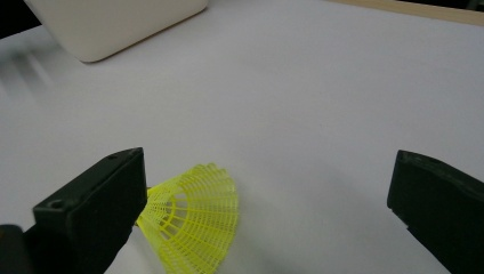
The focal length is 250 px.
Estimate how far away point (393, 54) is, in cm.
26.7
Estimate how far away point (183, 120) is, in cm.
24.7
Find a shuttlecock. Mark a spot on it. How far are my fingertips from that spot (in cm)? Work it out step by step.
Where the fingertips would meet: pixel (261, 156), depth ≈ 11.2 cm
Shuttlecock: pixel (194, 223), depth ≈ 16.9 cm
Ahead = object depth - fingertip depth = 16.9 - 11.2 = 5.7 cm
Right of the fingertips ≈ -4.1 cm
Down from the fingertips ≈ 5.0 cm
Distance = √(ahead² + right² + down²) = √(5.7² + (-4.1)² + 5.0²) = 8.6 cm
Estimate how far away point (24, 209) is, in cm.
20.3
